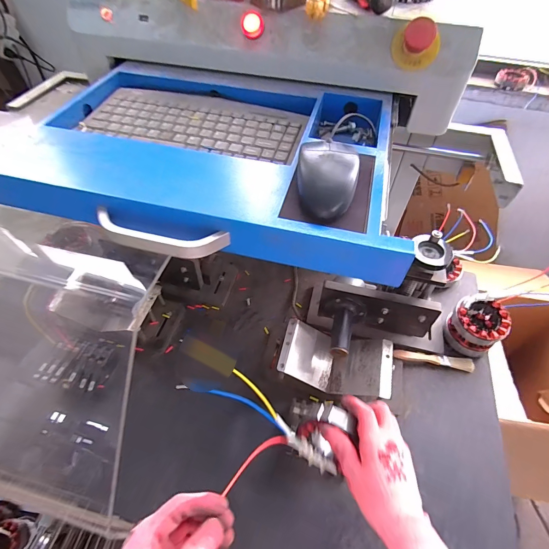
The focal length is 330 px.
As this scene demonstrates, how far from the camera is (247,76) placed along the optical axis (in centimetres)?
47.3

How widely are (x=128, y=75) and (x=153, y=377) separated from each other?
0.478 meters

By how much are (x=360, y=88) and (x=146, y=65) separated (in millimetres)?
319

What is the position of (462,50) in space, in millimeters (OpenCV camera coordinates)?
(240, -287, 420)

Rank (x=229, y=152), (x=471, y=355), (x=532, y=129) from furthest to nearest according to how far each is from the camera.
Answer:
(x=532, y=129) → (x=471, y=355) → (x=229, y=152)

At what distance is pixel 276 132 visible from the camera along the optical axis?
42.6 centimetres

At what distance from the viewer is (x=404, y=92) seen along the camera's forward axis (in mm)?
456

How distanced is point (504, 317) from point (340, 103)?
46.1 cm

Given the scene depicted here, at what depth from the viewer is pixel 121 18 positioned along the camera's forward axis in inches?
19.27

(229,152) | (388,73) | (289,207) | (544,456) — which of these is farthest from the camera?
(544,456)

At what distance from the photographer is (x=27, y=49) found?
1402mm

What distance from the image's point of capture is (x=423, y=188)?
1.317m

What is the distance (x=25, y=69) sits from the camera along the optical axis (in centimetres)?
143.2

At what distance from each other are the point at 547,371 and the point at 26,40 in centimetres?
234.0

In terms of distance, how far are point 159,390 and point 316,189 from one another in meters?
0.436

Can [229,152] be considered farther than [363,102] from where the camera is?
No

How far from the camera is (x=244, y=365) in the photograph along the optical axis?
59.0 cm

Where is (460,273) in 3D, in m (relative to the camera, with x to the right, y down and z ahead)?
(0.392, -0.001, 0.693)

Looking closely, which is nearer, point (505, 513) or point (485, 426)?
point (505, 513)

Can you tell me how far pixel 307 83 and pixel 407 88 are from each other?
5.41 inches

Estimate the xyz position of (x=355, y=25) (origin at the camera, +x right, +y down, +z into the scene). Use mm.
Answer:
(108, -332, 437)

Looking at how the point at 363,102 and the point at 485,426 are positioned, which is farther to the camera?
the point at 485,426

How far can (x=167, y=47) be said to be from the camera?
487 mm
